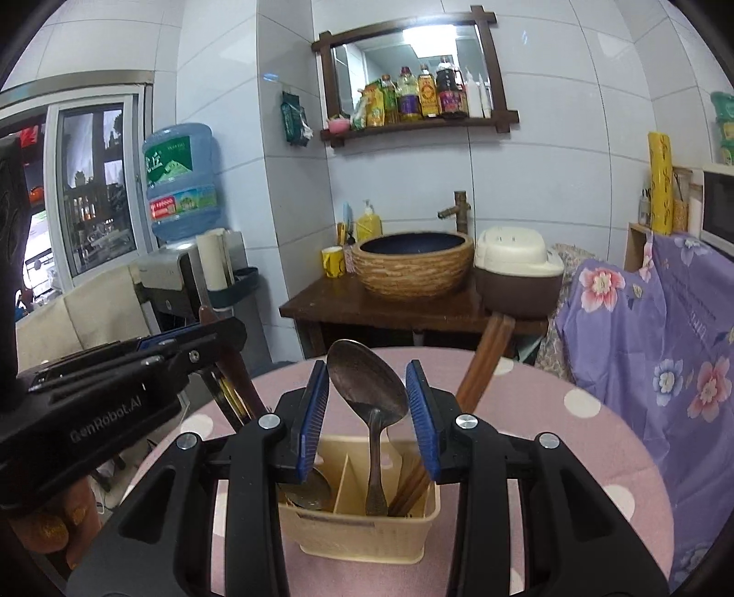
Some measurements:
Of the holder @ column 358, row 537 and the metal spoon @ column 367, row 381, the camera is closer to the metal spoon.
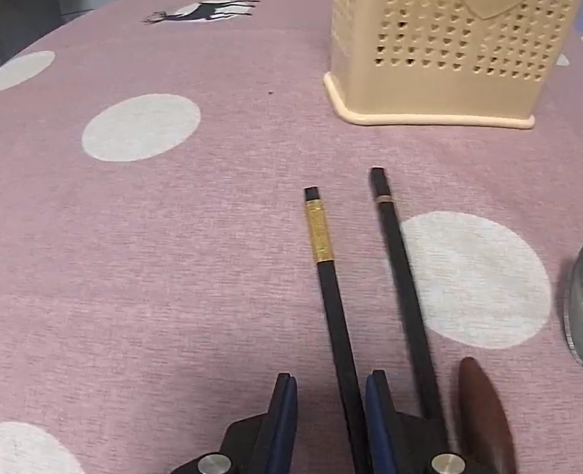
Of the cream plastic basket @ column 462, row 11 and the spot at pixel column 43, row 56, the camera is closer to the cream plastic basket @ column 462, row 11.
